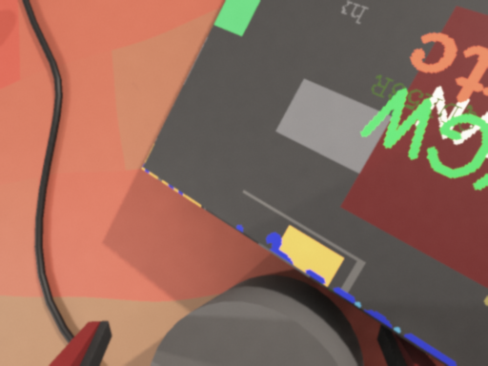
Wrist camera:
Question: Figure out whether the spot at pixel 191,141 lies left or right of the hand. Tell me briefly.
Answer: Easy: left.

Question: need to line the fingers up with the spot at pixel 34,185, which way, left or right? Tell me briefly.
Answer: Looks like left.

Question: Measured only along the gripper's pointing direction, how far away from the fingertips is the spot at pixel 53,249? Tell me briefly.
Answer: 5.7 cm or so.

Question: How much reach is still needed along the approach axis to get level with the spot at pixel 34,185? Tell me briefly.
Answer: It's 7.7 cm.

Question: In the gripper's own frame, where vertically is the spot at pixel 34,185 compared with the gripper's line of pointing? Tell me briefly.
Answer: Move 0.9 cm up.

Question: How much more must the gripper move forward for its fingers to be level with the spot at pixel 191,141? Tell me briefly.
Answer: Approximately 2.9 cm.

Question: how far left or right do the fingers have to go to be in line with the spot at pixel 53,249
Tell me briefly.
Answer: For the spot at pixel 53,249: 9.1 cm left.

